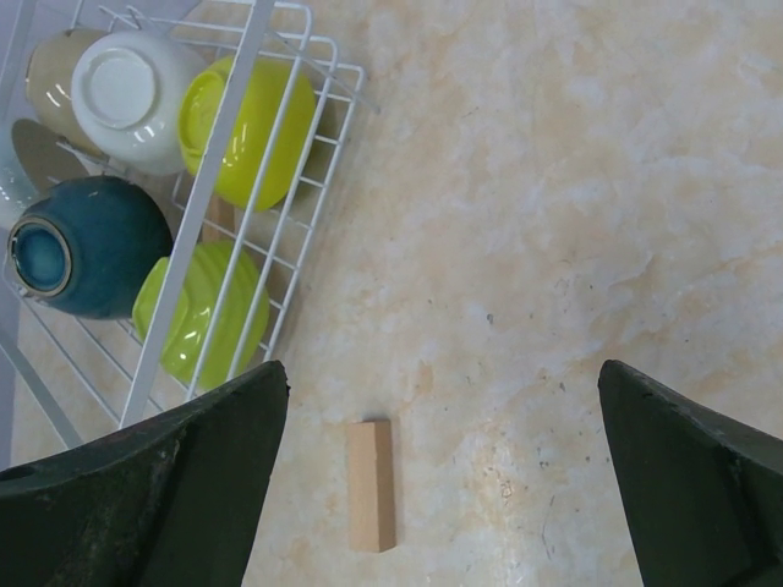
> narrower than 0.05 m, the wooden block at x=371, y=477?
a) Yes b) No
a)
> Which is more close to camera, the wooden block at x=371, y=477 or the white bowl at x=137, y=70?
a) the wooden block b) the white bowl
a)
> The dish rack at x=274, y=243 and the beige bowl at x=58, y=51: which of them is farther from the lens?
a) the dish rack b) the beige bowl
b)
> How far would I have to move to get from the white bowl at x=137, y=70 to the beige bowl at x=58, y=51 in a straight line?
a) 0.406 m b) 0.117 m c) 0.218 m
b)
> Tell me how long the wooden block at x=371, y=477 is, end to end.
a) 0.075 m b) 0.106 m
a)
